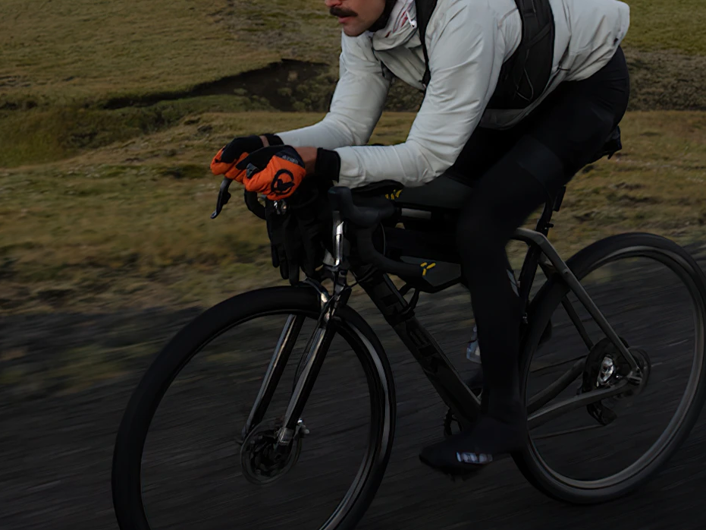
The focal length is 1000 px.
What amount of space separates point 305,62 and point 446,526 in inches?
889

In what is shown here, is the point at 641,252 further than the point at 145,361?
No

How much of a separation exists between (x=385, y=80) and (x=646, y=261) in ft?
4.77

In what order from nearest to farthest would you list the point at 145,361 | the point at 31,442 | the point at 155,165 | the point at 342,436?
the point at 342,436 → the point at 31,442 → the point at 145,361 → the point at 155,165

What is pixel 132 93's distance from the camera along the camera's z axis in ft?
79.1

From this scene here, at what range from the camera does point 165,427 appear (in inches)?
132

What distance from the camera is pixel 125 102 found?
23.7 metres

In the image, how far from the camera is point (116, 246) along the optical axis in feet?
28.6

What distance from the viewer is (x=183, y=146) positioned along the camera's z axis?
15.1m

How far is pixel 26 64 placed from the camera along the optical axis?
28.9 metres

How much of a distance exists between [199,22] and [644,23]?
14.8m

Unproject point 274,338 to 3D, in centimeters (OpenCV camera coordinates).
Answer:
(-29, 27, 367)

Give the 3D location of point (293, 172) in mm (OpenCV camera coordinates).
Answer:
(-196, -303, 3248)

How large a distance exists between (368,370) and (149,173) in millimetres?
9613

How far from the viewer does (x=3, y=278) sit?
7.87m

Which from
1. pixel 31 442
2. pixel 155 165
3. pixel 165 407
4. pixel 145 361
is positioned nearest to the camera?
pixel 165 407

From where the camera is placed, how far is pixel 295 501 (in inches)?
161

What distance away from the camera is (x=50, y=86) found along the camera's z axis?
84.6ft

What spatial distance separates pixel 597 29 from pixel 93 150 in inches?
667

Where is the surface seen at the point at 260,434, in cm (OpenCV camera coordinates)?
(-35, 64, 380)

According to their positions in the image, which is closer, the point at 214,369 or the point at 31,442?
the point at 214,369

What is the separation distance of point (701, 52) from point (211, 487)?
2779 cm

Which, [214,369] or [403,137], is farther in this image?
[403,137]
